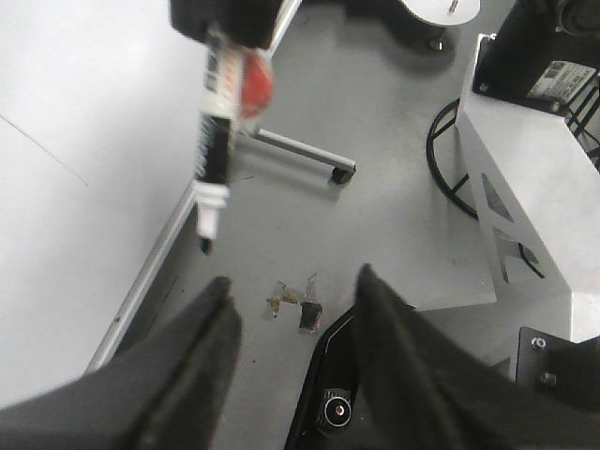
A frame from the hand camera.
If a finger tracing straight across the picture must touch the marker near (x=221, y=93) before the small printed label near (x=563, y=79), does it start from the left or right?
Left.

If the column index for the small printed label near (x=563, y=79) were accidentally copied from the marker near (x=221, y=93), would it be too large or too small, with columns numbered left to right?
Too small.

